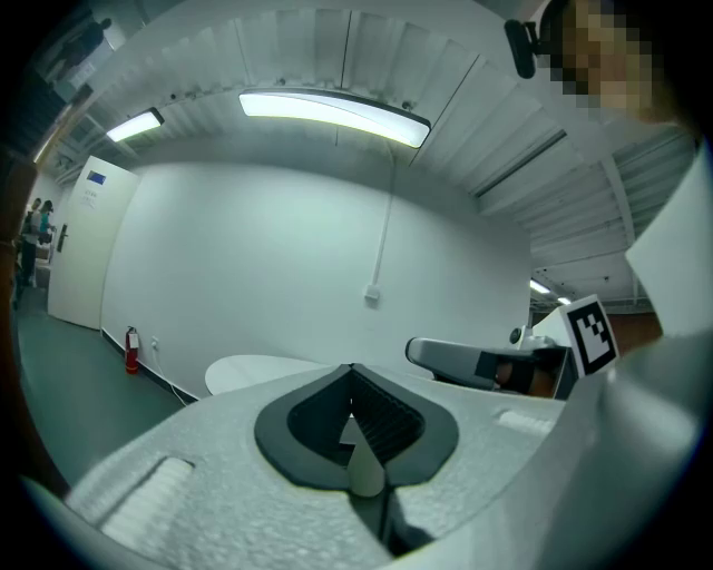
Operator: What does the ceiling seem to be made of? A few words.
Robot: Corrugated metal panels
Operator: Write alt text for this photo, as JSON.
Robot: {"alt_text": "Fisheye view past a dark gripper toward a plain white wall, with an open door on the left and bright ceiling lights above."}
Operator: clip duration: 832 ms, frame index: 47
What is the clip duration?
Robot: The clip duration is 832 ms.
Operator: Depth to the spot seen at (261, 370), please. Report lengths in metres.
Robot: 0.79
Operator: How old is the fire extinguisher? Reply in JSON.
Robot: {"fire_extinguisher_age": null, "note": "can't be told from the photo"}
